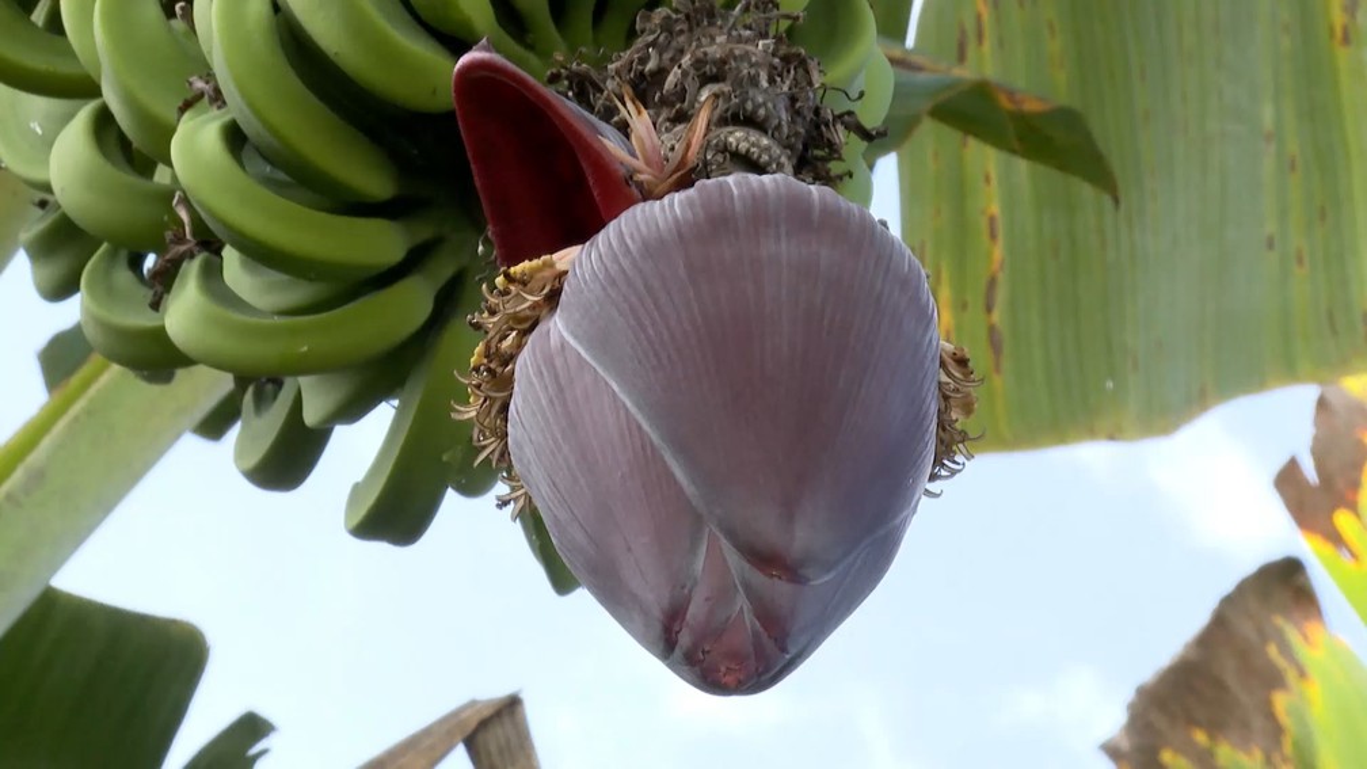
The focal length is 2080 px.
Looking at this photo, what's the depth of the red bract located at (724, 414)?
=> 26.3in
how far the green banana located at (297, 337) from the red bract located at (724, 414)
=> 11.5in
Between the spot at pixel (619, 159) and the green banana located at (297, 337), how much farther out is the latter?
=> 6.0in
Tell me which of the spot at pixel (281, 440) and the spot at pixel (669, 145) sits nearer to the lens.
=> the spot at pixel (669, 145)
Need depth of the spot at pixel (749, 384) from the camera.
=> 26.4in
